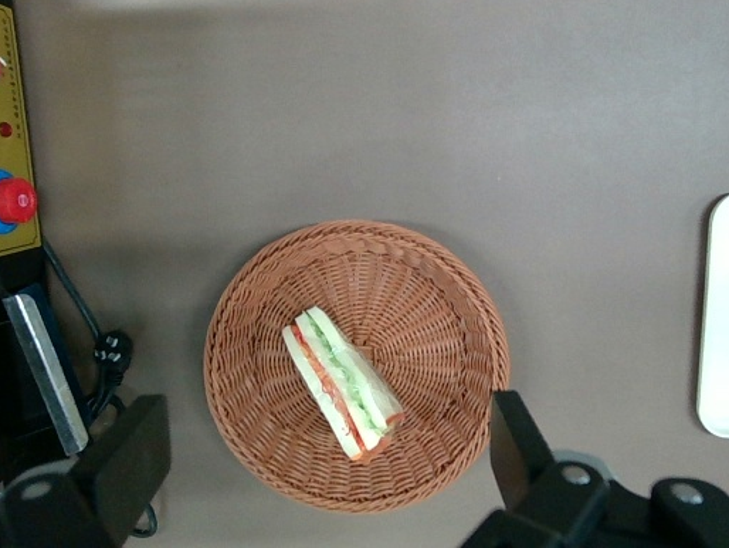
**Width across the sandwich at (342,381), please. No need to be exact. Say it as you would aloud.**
six centimetres

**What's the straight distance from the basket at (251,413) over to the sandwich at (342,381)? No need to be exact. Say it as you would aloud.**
thirteen centimetres

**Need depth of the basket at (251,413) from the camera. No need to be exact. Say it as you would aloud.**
fifty-six centimetres

